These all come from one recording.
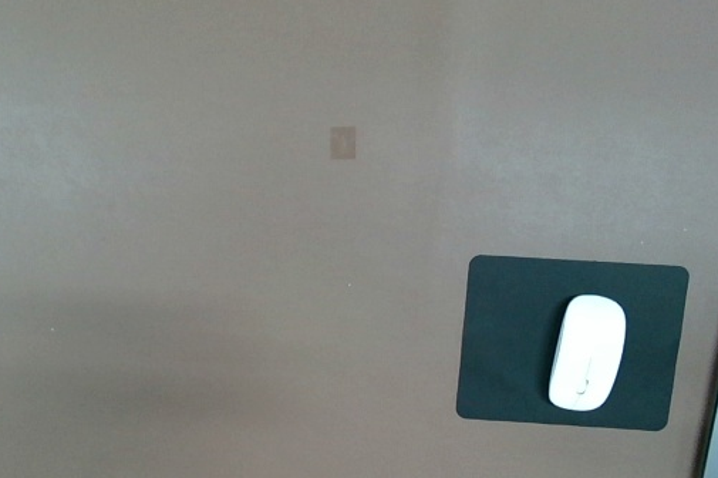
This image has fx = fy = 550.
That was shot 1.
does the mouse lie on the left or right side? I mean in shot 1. right
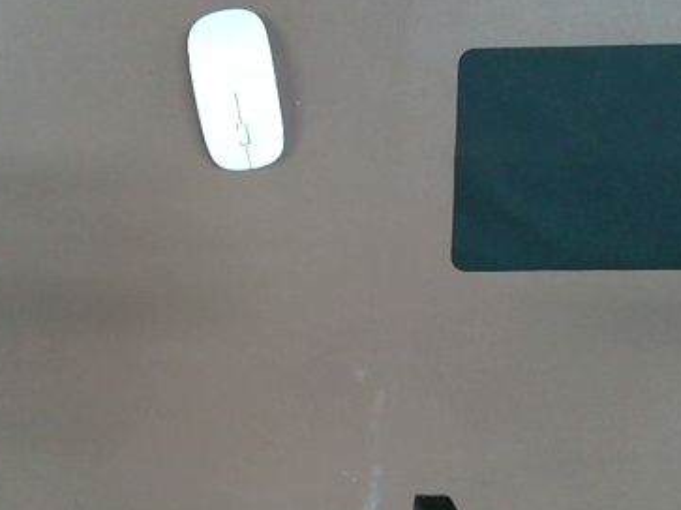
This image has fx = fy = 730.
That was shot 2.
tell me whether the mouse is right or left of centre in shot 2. left
